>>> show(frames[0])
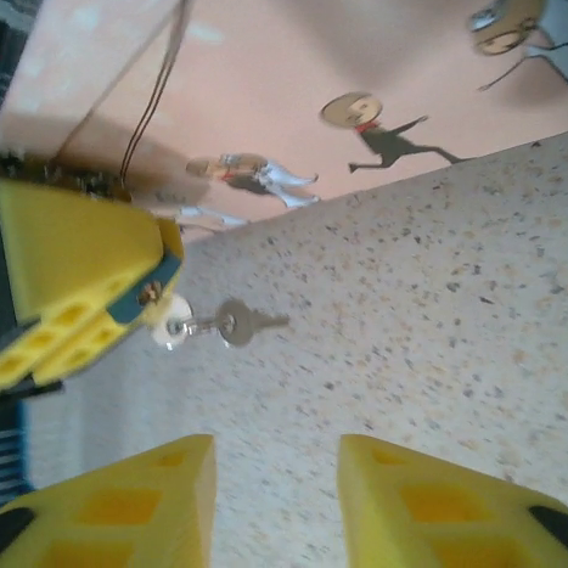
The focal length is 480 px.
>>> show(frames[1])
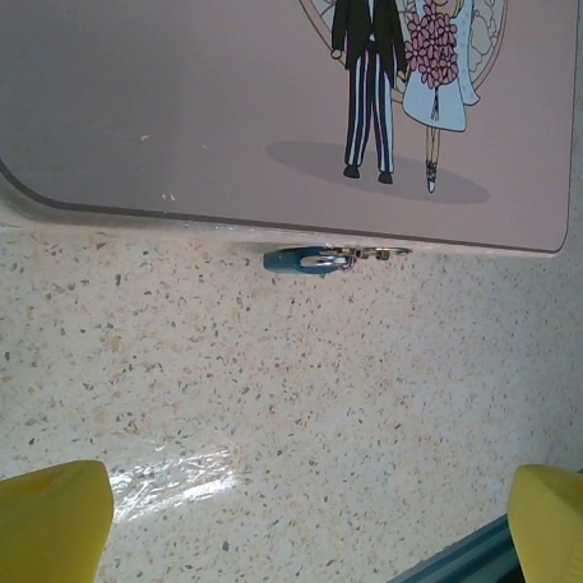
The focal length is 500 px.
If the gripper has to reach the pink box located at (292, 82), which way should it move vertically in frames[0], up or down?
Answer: up
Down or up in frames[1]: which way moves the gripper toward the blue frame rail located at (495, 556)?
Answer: down
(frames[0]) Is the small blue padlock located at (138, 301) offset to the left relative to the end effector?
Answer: yep
